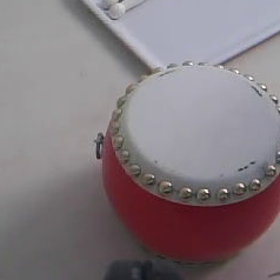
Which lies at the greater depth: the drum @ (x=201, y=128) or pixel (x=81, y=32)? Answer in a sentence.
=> I'd go with pixel (x=81, y=32).
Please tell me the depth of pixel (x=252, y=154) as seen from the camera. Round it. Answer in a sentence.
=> Its depth is about 37 centimetres.
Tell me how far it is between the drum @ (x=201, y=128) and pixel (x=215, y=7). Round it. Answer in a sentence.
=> They're about 27 centimetres apart.
